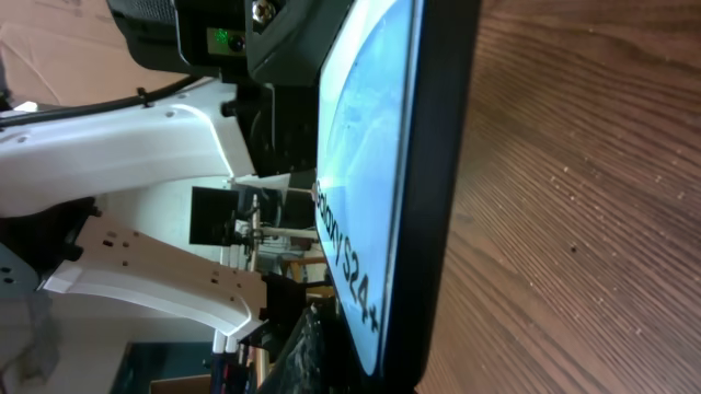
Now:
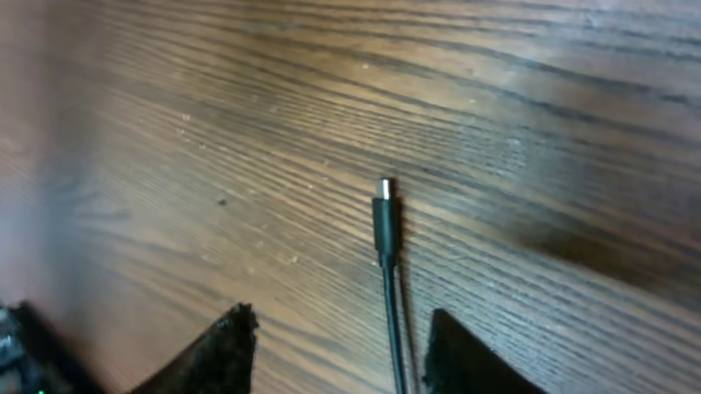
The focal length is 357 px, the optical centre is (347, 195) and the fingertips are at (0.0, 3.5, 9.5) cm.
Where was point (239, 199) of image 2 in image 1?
[594, 254]
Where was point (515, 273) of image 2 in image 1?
out of view
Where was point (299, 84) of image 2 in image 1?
out of view
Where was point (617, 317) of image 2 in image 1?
out of view
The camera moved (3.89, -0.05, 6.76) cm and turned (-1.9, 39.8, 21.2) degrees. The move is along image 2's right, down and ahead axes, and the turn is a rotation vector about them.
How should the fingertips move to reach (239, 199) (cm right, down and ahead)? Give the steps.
In image 1: (594, 254)
Lens distortion: small
Without the rotation = (594, 254) rotated by (1.9, -39.8, -21.2) degrees = (321, 198)
Disparity in x = 321 - 239 = 82 px
Pixels from centre = 321 - 347 = -26 px
Depth = (focal length * move right - pixels from centre * move ahead) / disparity = (357 * 3.89 - (-26) * 6.76) / 82 = (1388.73 - (-175.76)) / 82 = 1564.49 / 82 = 19.1 cm
Right of the camera = (x - centre x) * depth / focal length = (239 - 347) * 19.1 / 357 = -5.8 cm
Down from the camera = (y - centre y) * depth / focal length = (199 - 195) * 19.1 / 357 = 0.2 cm
Offset = (right, down, depth) - fingertips = (-5.8, 0.2, 19.1) - (0.0, 3.5, 9.5) = (-5.8, -3.3, 9.6) cm
Would the fingertips close on that exact spot? no
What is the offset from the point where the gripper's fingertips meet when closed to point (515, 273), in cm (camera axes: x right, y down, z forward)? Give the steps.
In image 1: out of view, so can't triangulate
Depth ~ 11.8 cm
Right of the camera = (x - centre x) * depth / focal length = (515 - 347) * 11.8 / 357 = 5.6 cm
Down from the camera = (y - centre y) * depth / focal length = (273 - 195) * 11.8 / 357 = 2.6 cm
Offset = (right, down, depth) - fingertips = (5.6, 2.6, 11.8) - (0.0, 3.5, 9.5) = (5.6, -0.9, 2.3) cm
Would the fingertips close on that exact spot? no
